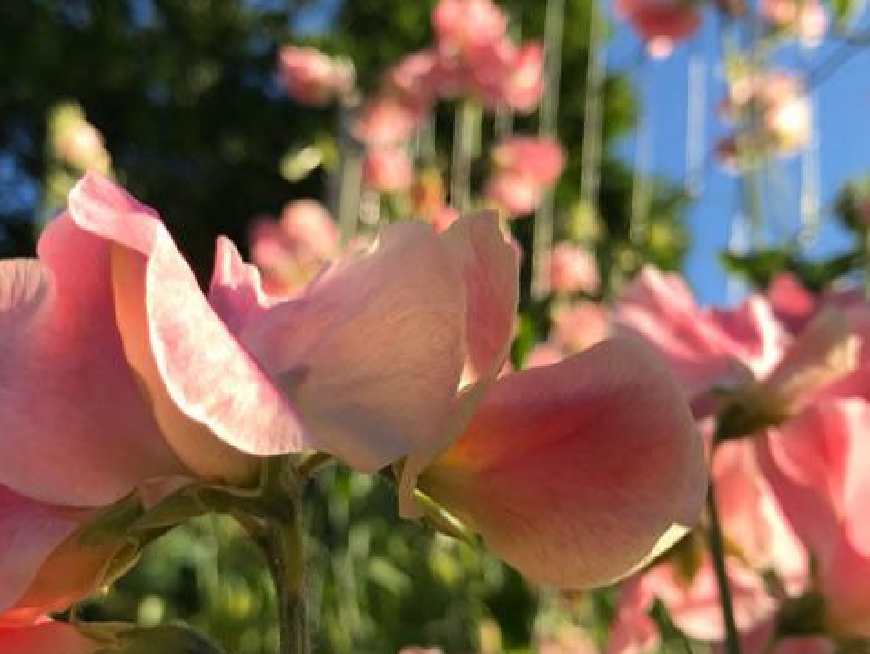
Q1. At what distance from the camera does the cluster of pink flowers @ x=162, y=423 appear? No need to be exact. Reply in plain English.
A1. Estimated at 247 mm.

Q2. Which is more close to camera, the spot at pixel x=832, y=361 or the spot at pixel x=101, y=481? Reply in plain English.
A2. The spot at pixel x=101, y=481 is the nearer one.

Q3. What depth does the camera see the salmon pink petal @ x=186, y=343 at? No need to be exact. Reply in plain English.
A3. Depth: 240 mm.

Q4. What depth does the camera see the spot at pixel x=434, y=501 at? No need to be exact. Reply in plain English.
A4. That's 264 mm.

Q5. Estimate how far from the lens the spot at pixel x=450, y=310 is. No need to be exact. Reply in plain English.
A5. Somewhere near 246 mm.

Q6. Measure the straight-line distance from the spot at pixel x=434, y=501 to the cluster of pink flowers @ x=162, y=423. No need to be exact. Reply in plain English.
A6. 37 mm

